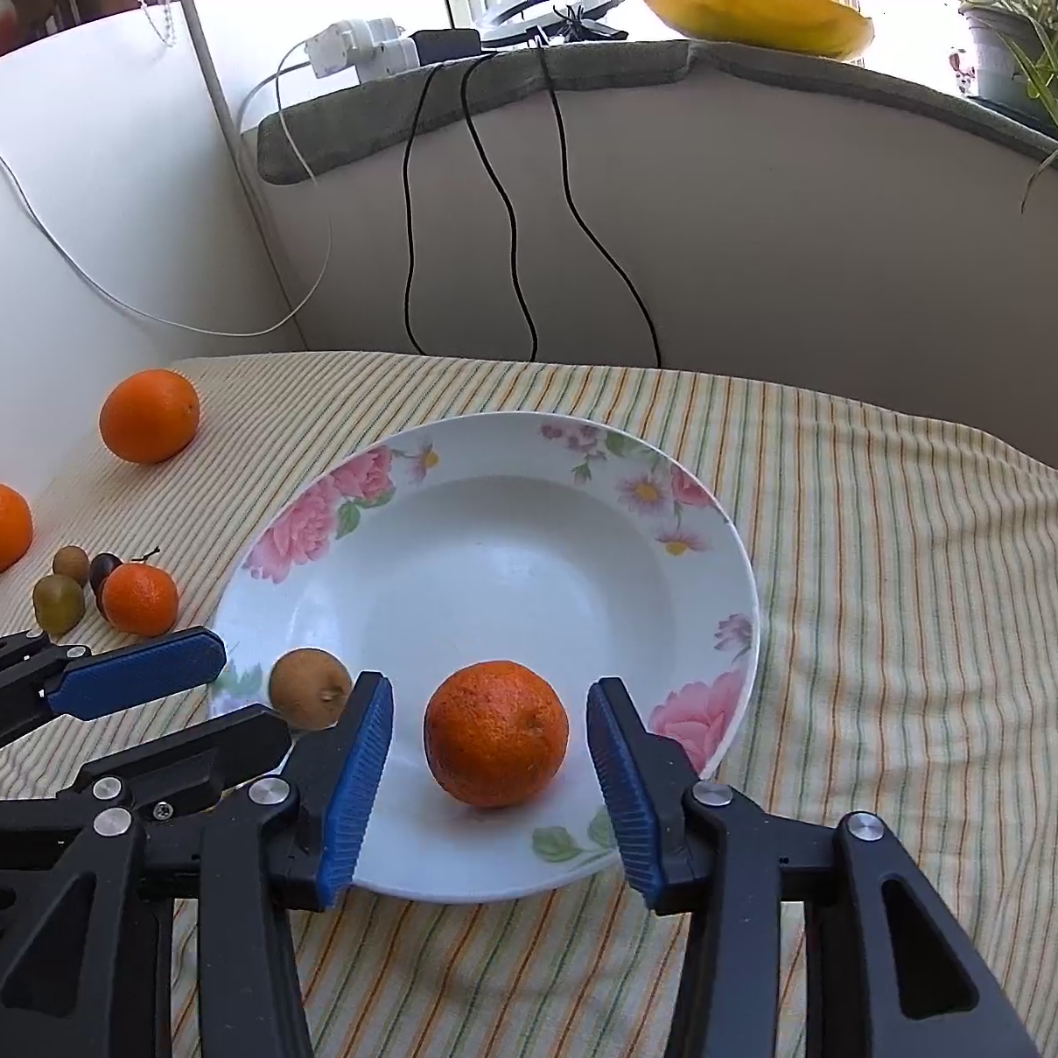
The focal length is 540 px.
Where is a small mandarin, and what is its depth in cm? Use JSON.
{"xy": [495, 733], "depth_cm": 11.3}
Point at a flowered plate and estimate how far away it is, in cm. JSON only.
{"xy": [701, 560], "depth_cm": 15.3}
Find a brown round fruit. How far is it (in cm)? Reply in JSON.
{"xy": [308, 688], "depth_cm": 14.6}
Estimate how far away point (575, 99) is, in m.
0.269
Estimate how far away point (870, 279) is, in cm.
27.6
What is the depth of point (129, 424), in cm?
27.8
